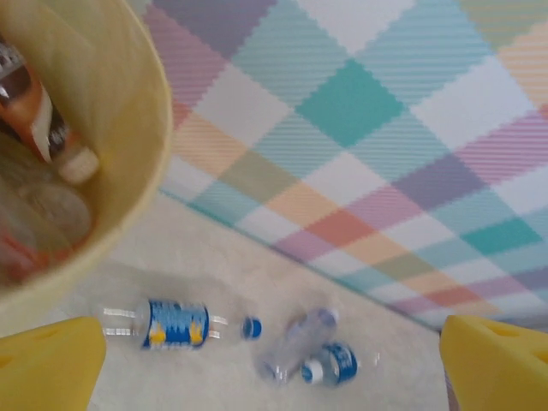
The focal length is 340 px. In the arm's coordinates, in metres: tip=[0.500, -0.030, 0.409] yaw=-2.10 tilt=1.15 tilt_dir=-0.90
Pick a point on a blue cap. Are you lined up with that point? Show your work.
Blue cap: pixel (251, 328)
Where the gripper would land if lowered straight down: (39, 396)
Gap right in the image ≈ 0.231 m
Gap up in the image ≈ 0.089 m
Image right, in the arm's axes = (cos(yaw), sin(yaw)) = (cos(-2.10), sin(-2.10)) = (-0.505, -0.863)
Image up, in the arm's axes = (-sin(yaw), cos(yaw)) = (0.863, -0.505)
Move = gap right × image right + gap up × image up = 0.231 × (-0.505, -0.863) + 0.089 × (0.863, -0.505) = (-0.040, -0.244) m
Target = tip + move = (0.500, -0.030) + (-0.040, -0.244) = (0.460, -0.274) m
Distance to move = √((-0.040)² + (-0.244)²) = 0.247 m
Lined up (within 0.02 m)? 0.247 ≥ 0.02, so no
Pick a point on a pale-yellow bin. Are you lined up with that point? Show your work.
Pale-yellow bin: pixel (129, 128)
Where the gripper would land if lowered straight down: (39, 396)
Gap right in the image ≈ -0.029 m, after correcting for the viewing angle (in raw pixels, the point is right of the landing spot)
Gap up in the image ≈ 0.159 m
Image right, in the arm's axes = (cos(yaw), sin(yaw)) = (cos(-2.10), sin(-2.10)) = (-0.505, -0.863)
Image up, in the arm's axes = (-sin(yaw), cos(yaw)) = (0.863, -0.505)
Move = gap right × image right + gap up × image up = -0.029 × (-0.505, -0.863) + 0.159 × (0.863, -0.505) = (0.152, -0.055) m
Target = tip + move = (0.500, -0.030) + (0.152, -0.055) = (0.652, -0.085) m
Distance to move = √(0.152² + (-0.055)²) = 0.162 m
Lined up (within 0.02 m)? 0.162 ≥ 0.02, so no
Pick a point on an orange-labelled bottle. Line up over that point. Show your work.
Orange-labelled bottle: pixel (38, 112)
Where the gripper would land if lowered straight down: (39, 396)
Gap right in the image ≈ -0.087 m
Gap up in the image ≈ 0.174 m
Image right, in the arm's axes = (cos(yaw), sin(yaw)) = (cos(-2.10), sin(-2.10)) = (-0.505, -0.863)
Image up, in the arm's axes = (-sin(yaw), cos(yaw)) = (0.863, -0.505)
Move = gap right × image right + gap up × image up = -0.087 × (-0.505, -0.863) + 0.174 × (0.863, -0.505) = (0.194, -0.013) m
Target = tip + move = (0.500, -0.030) + (0.194, -0.013) = (0.694, -0.043) m
Distance to move = √(0.194² + (-0.013)²) = 0.194 m
Lined up to begin with (within 0.02 m)? 0.194 ≥ 0.02, so no
